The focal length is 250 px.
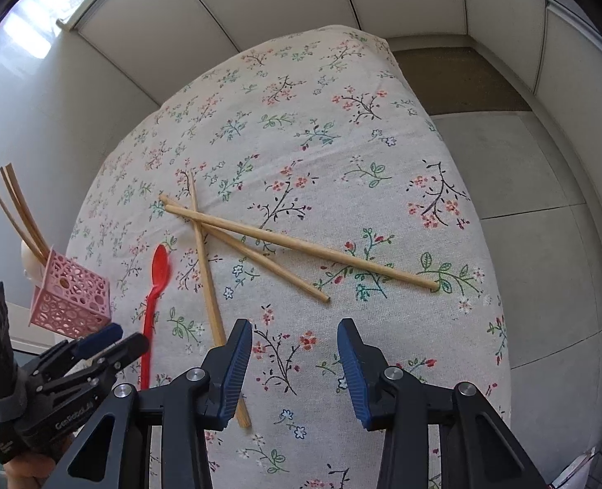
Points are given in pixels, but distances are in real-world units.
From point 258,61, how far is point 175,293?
0.336 meters

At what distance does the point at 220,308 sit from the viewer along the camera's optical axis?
181 mm

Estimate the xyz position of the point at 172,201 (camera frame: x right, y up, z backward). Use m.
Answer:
(-0.142, 0.050, -0.253)

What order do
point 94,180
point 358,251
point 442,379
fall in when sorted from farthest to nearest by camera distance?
point 94,180, point 358,251, point 442,379

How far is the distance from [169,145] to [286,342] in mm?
317

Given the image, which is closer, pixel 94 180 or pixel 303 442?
pixel 303 442

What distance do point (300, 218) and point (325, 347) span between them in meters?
0.091

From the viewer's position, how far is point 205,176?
0.825 feet

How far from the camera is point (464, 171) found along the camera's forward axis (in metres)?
0.466

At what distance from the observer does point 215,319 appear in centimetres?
17.3

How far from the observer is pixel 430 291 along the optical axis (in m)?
0.133

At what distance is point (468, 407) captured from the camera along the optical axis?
54mm

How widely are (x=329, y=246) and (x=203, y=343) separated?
0.123m

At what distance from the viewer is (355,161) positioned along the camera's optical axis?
0.609 feet

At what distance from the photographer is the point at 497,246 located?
0.388 meters

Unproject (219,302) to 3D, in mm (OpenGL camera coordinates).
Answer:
(-62, -44, -183)

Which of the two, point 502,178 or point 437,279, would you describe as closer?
point 437,279

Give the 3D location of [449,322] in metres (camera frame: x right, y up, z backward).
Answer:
(0.086, -0.043, -0.122)

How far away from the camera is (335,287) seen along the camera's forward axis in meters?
0.155

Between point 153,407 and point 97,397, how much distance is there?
9.5cm

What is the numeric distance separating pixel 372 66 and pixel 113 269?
40.5cm

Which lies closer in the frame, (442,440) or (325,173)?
(442,440)

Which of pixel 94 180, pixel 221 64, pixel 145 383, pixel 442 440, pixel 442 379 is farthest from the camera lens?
pixel 94 180
